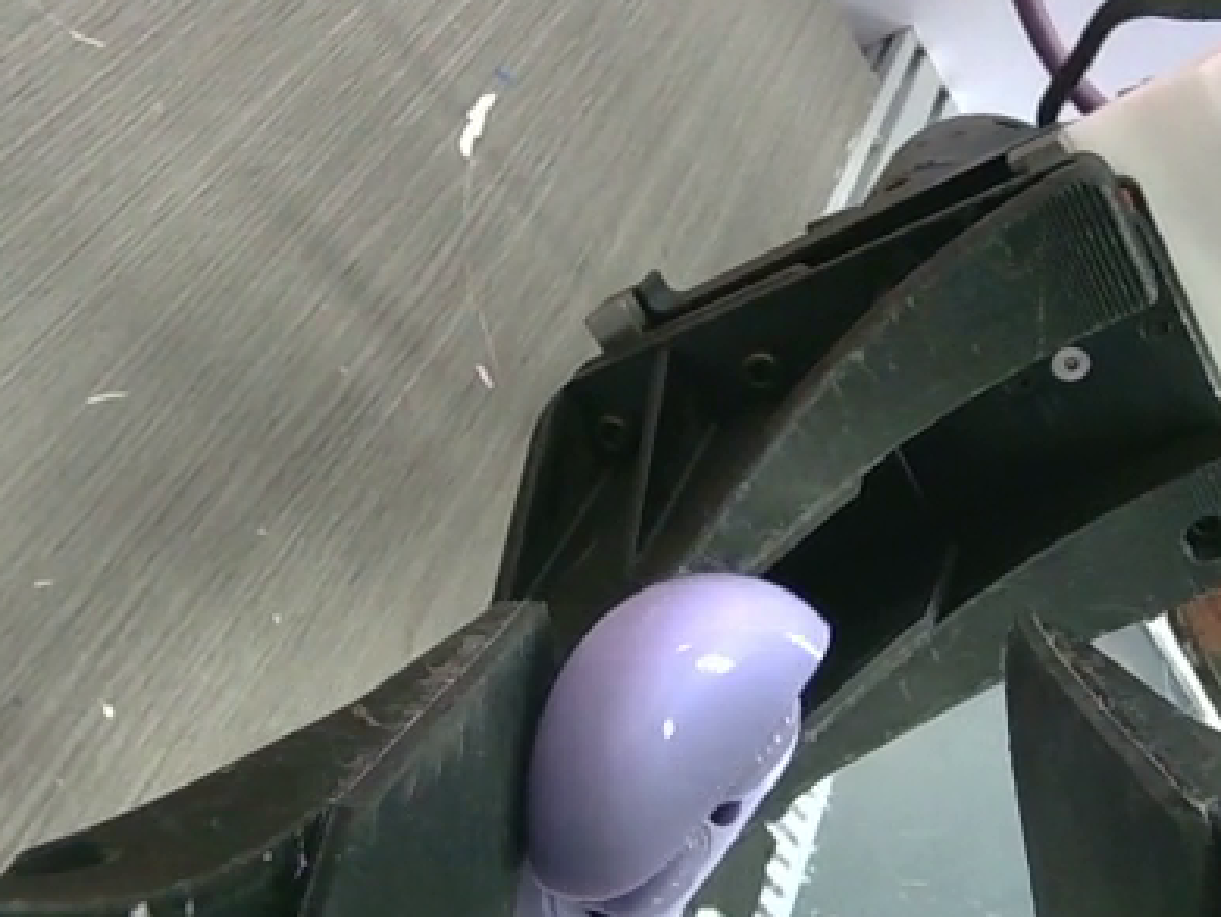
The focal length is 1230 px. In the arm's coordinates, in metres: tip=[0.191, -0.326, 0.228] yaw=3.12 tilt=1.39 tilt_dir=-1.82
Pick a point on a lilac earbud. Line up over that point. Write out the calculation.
Lilac earbud: pixel (671, 718)
Spot straight below the gripper: (22, 787)
Error right in the image ≈ -0.020 m, after correcting for the viewing angle (in raw pixels, the point is right of the landing spot)
Error up in the image ≈ -0.014 m, after correcting for the viewing angle (in raw pixels, the point is above the landing spot)
Image right, in the arm's axes = (cos(yaw), sin(yaw)) = (cos(3.12), sin(3.12)) = (-1.000, 0.022)
Image up, in the arm's axes = (-sin(yaw), cos(yaw)) = (-0.022, -1.000)
Move = error right * image right + error up * image up = -0.020 * (-1.000, 0.022) + (-0.014) * (-0.022, -1.000) = (0.020, 0.014) m
New position = tip + move = (0.191, -0.326) + (0.020, 0.014) = (0.211, -0.312) m
Length of the move = sqrt(0.020^2 + 0.014^2) = 0.024 m
Lined up already (within 0.02 m)? 0.024 >= 0.02, so no
